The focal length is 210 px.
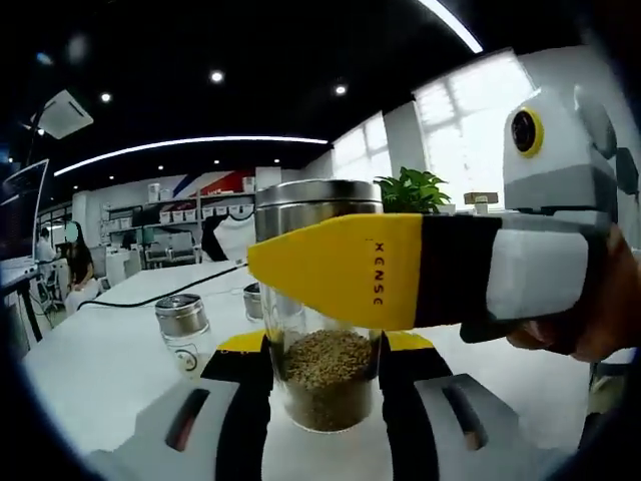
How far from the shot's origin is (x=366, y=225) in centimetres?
4.8

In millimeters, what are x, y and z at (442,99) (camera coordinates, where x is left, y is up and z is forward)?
(-1406, 1714, 1875)

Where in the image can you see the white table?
(110, 361)

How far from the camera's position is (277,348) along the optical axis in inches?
3.35

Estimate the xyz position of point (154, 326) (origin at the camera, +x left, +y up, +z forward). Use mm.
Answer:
(285, -142, 240)

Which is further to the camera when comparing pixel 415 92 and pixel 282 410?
pixel 415 92

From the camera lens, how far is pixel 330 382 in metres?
0.076

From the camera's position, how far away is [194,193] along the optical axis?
4090 millimetres

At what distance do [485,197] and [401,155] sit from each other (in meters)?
2.120

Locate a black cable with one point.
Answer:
(140, 304)

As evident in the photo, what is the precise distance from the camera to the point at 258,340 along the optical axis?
0.099 m

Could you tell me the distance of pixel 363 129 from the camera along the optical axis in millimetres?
3326

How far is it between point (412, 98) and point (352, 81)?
0.896m

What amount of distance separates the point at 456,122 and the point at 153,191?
5.609 m

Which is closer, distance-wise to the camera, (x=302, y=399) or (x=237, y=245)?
(x=302, y=399)

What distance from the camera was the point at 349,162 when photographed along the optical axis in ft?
12.499

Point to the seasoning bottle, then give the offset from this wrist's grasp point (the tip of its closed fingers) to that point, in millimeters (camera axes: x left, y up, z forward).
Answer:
(323, 341), offset (-1, 11, -47)

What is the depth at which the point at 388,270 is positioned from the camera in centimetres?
4.8

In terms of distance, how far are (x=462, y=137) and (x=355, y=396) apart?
2588mm

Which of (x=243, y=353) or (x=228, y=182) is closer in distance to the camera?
(x=243, y=353)
